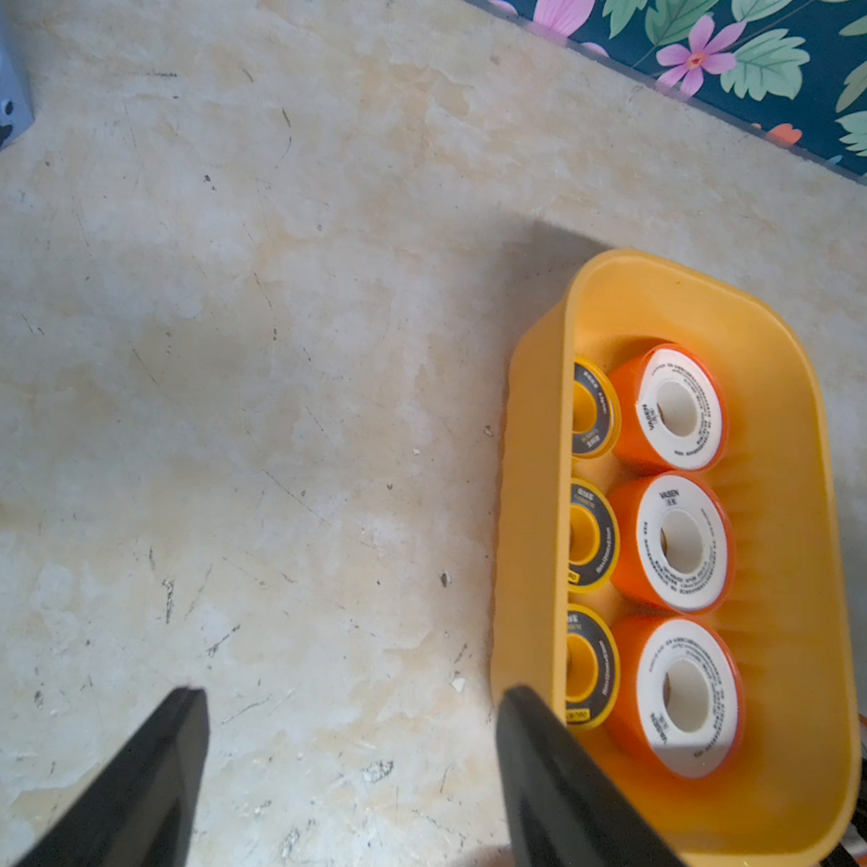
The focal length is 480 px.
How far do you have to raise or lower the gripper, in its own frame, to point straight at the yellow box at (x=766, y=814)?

Down by 0.144 metres.

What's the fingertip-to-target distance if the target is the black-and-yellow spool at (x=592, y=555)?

Approximately 0.192 metres.

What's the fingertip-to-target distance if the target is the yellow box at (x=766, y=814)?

Approximately 0.235 metres.

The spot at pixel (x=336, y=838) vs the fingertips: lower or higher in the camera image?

Lower.

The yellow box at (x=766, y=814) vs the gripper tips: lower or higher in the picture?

Lower.

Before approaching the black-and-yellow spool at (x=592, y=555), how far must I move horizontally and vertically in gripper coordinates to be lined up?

Right by 0.118 metres, down by 0.074 metres.

